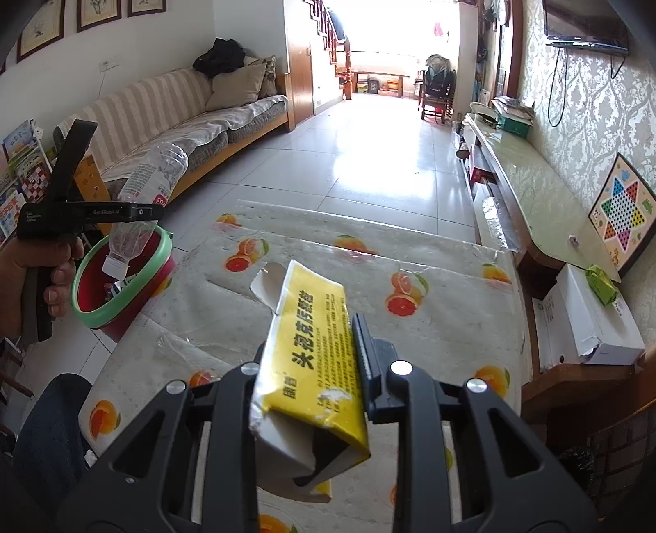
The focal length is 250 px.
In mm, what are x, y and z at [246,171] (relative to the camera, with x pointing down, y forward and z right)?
(-586, 1601, -548)

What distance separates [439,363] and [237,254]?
1.080 ft

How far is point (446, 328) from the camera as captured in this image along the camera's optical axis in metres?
0.281

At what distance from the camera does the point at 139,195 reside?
229mm

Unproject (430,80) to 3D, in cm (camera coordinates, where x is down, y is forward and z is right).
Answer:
(-204.6, 222.0, 120.8)

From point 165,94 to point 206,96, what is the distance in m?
0.428

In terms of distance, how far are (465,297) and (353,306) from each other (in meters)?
0.160

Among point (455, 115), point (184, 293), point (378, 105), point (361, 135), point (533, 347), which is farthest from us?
point (378, 105)

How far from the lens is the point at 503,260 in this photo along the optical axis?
1.168 feet

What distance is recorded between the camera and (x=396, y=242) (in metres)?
0.397

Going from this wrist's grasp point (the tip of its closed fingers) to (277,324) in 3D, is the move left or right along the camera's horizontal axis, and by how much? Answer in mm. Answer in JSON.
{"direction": "left", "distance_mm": 21}

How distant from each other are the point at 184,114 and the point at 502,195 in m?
2.130

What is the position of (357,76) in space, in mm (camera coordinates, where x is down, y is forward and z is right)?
(-3259, 3669, 559)

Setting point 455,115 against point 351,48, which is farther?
point 351,48

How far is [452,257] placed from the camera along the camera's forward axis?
14.42 inches

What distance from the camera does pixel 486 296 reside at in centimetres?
30.9

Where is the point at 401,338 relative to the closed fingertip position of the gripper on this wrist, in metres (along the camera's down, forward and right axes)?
(0.059, 0.149, 0.088)

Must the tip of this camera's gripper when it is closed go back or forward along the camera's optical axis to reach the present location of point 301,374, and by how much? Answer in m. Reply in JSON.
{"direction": "back", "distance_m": 0.050}

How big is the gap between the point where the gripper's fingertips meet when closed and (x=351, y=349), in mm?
30

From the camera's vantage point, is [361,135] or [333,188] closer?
[333,188]

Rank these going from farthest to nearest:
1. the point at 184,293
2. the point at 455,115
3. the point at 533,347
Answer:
1. the point at 455,115
2. the point at 533,347
3. the point at 184,293

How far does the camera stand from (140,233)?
0.248 meters

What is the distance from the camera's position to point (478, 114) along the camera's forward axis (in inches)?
49.46

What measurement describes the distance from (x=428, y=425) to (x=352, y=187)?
140.7 cm

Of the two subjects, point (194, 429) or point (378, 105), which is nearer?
point (194, 429)

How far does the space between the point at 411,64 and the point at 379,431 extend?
4.870m

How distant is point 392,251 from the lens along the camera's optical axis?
1.254ft
